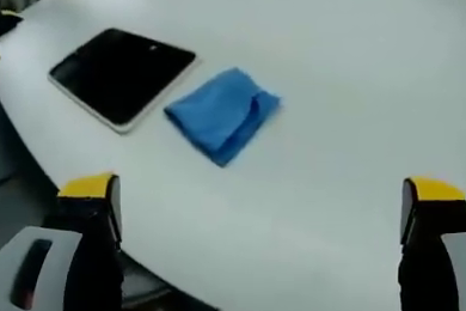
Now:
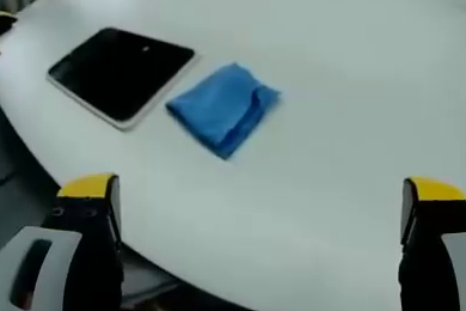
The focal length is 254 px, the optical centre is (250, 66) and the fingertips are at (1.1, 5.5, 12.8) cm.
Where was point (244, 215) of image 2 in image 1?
[239, 224]
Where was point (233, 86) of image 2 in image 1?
[233, 92]
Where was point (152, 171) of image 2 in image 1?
[150, 175]
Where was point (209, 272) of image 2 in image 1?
[201, 277]
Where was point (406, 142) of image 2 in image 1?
[408, 150]
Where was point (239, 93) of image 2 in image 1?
[239, 99]
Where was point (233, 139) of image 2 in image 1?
[231, 146]
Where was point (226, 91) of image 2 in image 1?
[226, 96]
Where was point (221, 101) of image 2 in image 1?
[220, 106]
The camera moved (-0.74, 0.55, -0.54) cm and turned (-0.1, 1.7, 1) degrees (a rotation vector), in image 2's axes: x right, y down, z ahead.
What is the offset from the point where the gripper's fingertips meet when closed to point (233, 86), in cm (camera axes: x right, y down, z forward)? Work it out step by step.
Same point in image 1: (233, 92)
Lens distortion: small
Without the rotation = (233, 92) rotated by (0.1, -1.7, -1) degrees = (226, 92)
Shift in x = 226 − 233 = -7 px, too small to triangulate
Depth ≈ 29.0 cm
Right of the camera = (x − centre x) × depth ÷ focal length = (233 − 250) × 29.0 ÷ 254 = -1.9 cm
Down from the camera = (y − centre y) × depth ÷ focal length = (86 − 66) × 29.0 ÷ 254 = 2.3 cm
Offset = (right, down, depth) − fingertips = (-1.9, 2.3, 29.0) − (1.1, 5.5, 12.8) = (-3.0, -3.2, 16.2) cm
Is that point where the fingertips would close? no
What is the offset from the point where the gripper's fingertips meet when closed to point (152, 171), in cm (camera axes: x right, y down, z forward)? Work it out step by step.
Same point in image 1: (150, 175)
Lens distortion: too large to triangulate
Depth ≈ 21.7 cm
Right of the camera ≈ -9.5 cm
Down from the camera ≈ 10.2 cm
Offset = (right, down, depth) − fingertips = (-9.5, 10.2, 21.7) − (1.1, 5.5, 12.8) = (-10.6, 4.7, 8.9) cm
Is that point where the fingertips would close? no
